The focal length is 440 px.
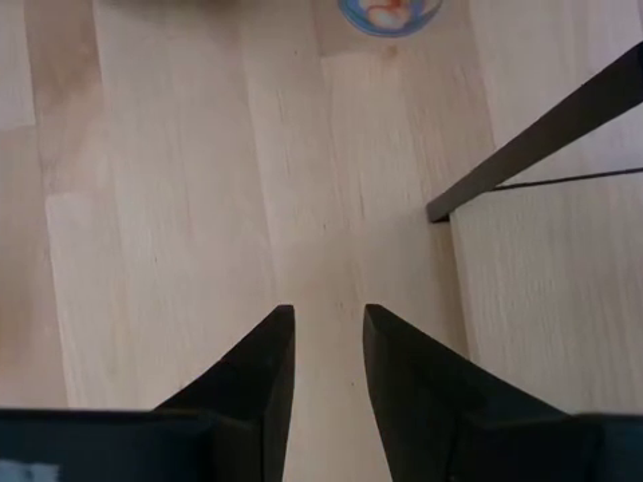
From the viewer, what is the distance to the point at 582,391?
0.21m

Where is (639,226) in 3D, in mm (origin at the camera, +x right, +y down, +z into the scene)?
(150, -7, 216)

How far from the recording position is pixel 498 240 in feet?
0.71

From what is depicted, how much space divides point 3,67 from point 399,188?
0.887ft

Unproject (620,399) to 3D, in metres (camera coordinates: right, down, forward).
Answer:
(0.138, 0.074, 0.210)

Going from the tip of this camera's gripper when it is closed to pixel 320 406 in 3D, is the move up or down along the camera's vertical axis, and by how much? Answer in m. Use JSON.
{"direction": "down", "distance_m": 0.077}

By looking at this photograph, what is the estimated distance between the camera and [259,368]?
69 millimetres

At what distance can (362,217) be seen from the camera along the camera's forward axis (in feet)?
0.86

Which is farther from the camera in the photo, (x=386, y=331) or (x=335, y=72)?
(x=335, y=72)

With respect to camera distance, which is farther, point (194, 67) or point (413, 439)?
point (194, 67)

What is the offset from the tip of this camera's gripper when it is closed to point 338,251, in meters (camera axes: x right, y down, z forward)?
(0.008, -0.014, 0.151)

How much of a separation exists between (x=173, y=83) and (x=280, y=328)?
23.2 cm

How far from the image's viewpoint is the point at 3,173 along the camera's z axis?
265 millimetres

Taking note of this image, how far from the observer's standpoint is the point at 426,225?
0.26 m

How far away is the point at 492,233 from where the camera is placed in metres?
0.22

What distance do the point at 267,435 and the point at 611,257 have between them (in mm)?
212

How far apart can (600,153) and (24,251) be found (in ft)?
1.17

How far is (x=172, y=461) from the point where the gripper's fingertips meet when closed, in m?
0.08

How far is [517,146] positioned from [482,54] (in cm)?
16.0

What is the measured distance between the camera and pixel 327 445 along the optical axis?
252mm

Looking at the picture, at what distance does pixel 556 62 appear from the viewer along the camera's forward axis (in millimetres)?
269

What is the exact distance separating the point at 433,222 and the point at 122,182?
19.3 cm

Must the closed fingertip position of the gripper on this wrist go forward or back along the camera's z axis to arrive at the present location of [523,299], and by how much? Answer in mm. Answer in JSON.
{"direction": "forward", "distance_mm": 104}

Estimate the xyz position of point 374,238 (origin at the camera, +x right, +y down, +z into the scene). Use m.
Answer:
(0.031, -0.001, 0.261)

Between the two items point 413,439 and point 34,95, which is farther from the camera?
point 34,95
